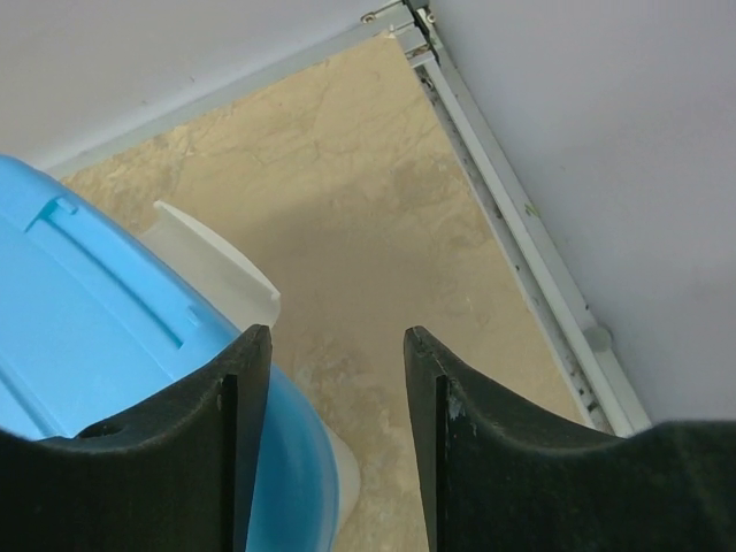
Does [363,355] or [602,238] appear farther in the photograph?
[363,355]

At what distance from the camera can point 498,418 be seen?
0.262 ft

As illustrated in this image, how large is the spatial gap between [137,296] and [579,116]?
239 millimetres

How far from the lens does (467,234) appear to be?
346 mm

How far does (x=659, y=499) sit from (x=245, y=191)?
38.7cm

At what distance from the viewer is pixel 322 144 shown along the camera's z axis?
0.395 metres

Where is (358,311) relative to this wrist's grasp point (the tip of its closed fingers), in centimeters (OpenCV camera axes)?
(0.3, 0.6, 19.3)

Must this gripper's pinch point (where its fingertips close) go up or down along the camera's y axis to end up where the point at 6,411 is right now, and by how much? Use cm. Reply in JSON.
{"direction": "down", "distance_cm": 3.0}

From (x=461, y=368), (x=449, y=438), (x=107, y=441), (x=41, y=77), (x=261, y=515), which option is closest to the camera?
(x=107, y=441)

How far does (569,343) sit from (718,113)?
0.177 metres

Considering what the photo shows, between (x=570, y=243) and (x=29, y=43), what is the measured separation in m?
0.420

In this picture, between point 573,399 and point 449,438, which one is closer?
point 449,438

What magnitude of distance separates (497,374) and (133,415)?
0.263m

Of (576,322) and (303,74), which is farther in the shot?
(303,74)

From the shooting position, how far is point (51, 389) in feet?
0.545

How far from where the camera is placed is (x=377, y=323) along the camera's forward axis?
0.336 metres

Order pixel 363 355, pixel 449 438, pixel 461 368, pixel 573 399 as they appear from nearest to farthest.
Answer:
1. pixel 449 438
2. pixel 461 368
3. pixel 573 399
4. pixel 363 355

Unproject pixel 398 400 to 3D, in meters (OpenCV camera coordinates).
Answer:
(0.019, 0.079, 0.316)

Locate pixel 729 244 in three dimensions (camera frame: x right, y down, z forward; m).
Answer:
(0.141, -0.012, 0.200)

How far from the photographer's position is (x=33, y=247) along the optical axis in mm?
182

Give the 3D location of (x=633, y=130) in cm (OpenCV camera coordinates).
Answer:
(12.1, -6.7, 23.3)

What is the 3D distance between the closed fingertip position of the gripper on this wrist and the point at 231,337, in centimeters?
3.5

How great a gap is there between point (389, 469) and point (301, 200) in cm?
20.3

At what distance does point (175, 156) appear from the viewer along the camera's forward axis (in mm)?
423

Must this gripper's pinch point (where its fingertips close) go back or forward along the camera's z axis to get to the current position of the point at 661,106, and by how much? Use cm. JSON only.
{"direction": "forward", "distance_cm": 5.9}

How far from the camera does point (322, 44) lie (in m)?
0.441

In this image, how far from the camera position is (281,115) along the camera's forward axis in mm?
415
